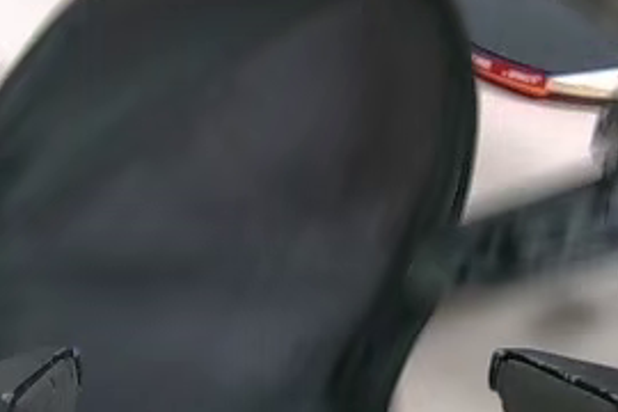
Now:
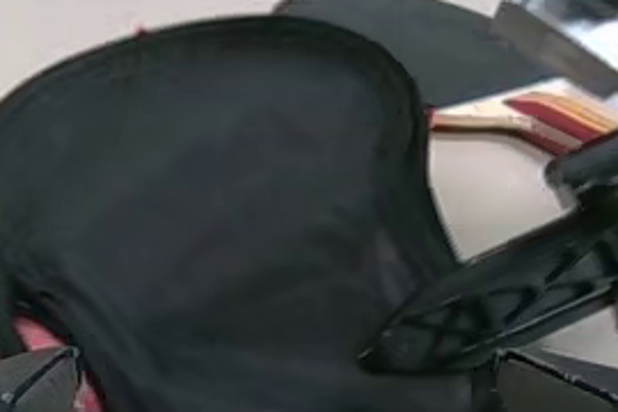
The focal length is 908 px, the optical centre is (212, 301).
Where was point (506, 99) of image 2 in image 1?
[615, 78]
